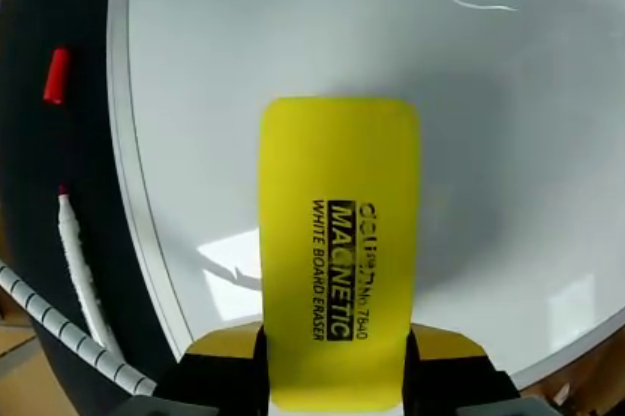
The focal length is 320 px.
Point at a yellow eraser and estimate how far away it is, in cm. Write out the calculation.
Position in the image: (339, 157)
Endpoints: (261, 254), (414, 254)
Size in pixels = 414 − 261 = 153 px
Actual size ≈ 4.3 cm
Distance from the camera = focal length × actual size ÷ size in pixels = 320 × 4.3 ÷ 153 = 9.0 cm
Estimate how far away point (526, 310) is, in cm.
14.9
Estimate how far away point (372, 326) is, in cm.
8.6
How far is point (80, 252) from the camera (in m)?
0.15
